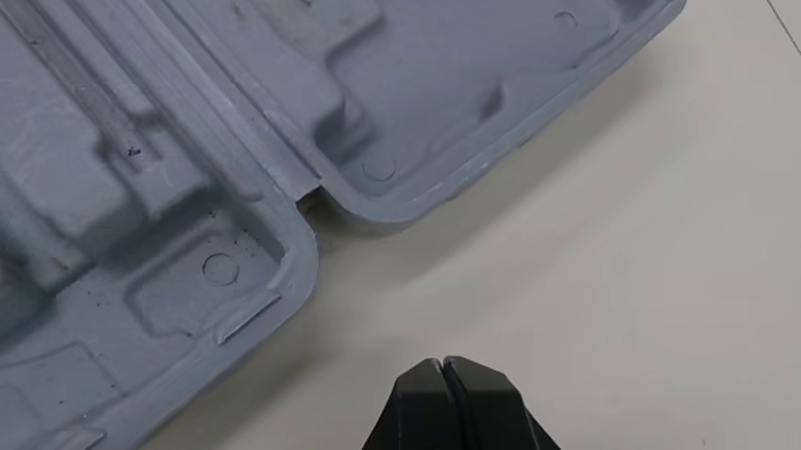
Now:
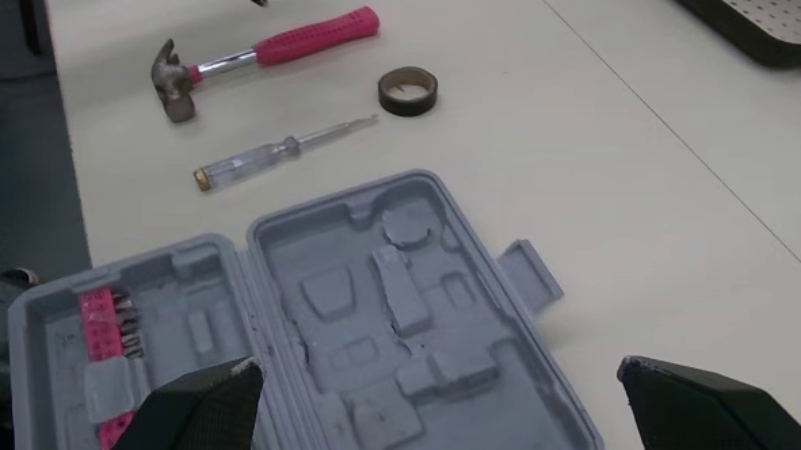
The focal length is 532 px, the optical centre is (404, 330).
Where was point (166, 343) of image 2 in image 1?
out of view
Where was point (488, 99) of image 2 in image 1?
out of view
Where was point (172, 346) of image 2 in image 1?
out of view
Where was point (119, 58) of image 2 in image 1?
out of view
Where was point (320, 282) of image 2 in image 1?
out of view
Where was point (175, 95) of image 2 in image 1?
out of view
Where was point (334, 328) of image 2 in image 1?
out of view
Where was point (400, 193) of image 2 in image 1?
out of view
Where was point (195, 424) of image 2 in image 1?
on the gripper
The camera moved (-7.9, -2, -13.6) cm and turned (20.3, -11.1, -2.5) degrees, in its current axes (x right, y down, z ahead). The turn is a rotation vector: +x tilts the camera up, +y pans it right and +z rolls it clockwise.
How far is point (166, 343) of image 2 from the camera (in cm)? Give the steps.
In image 1: out of view, so can't triangulate
Depth by eye ≈ 28.3 cm
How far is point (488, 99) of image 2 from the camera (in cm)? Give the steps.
In image 1: out of view, so can't triangulate
Depth by eye ≈ 38.9 cm
